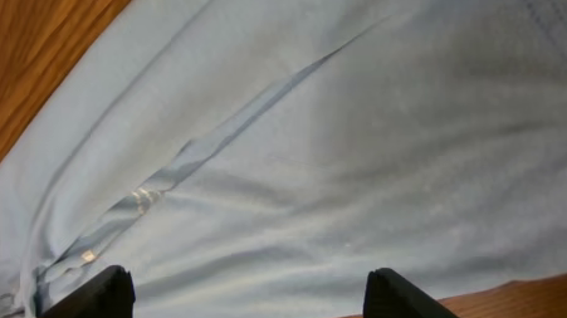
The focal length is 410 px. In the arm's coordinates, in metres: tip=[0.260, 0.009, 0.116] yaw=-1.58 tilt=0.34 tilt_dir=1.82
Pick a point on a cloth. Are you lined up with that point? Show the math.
Cloth: pixel (353, 104)
Where the gripper would land: (332, 92)
Gap right in the image ≈ 0.011 m
Gap up in the image ≈ -0.005 m
Image right, in the arm's axes = (cos(yaw), sin(yaw)) = (cos(-1.58), sin(-1.58)) = (-0.009, -1.000)
Image up, in the arm's axes = (-sin(yaw), cos(yaw)) = (1.000, -0.009)
Move = gap right * image right + gap up * image up = 0.011 * (-0.009, -1.000) + (-0.005) * (1.000, -0.009) = (-0.005, -0.011) m
New position = tip + move = (0.260, 0.009) + (-0.005, -0.011) = (0.255, -0.002) m
Length of the move = sqrt((-0.005)^2 + (-0.011)^2) = 0.012 m
Lined up (within 0.02 m)? 0.012 < 0.02, so yes
